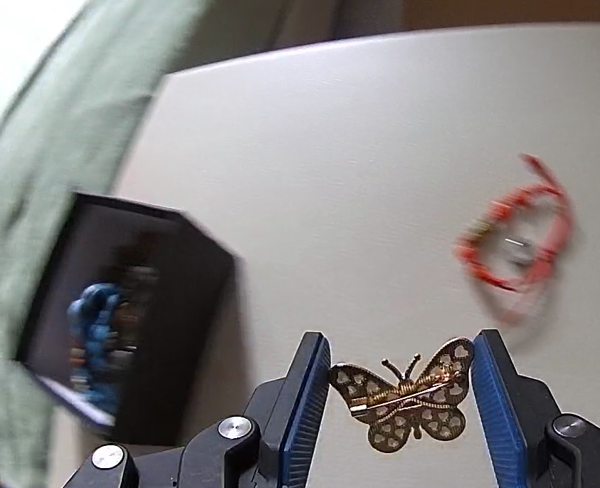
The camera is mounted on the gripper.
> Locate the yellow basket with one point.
This image doesn't seem to have a yellow basket in it.
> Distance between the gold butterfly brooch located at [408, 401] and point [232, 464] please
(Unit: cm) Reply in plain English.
I'd say 6.2 cm.
